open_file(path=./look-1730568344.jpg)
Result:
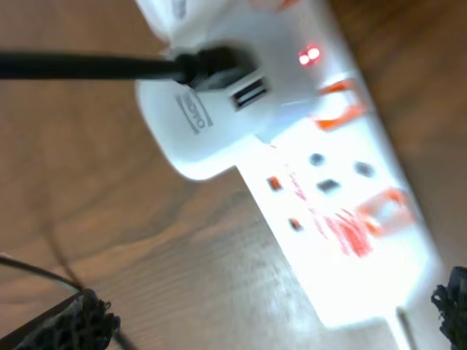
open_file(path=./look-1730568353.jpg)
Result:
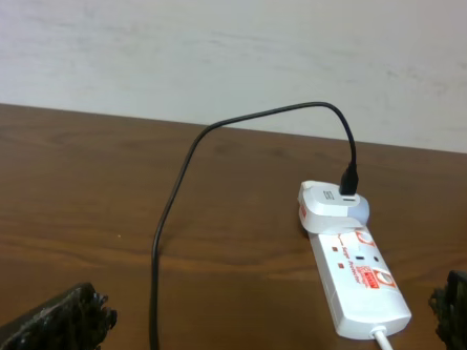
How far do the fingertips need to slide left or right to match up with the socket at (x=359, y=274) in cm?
right 8.6 cm
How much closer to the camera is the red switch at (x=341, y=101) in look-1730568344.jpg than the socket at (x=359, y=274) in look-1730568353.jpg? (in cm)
15.6 cm
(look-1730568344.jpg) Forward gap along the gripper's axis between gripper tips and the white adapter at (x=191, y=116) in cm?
5.4 cm
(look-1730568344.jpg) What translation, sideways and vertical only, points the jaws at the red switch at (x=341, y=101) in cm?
right 3.4 cm; up 4.2 cm
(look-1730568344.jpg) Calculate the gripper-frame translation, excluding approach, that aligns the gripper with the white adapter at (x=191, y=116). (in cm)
left 2.6 cm; up 4.1 cm
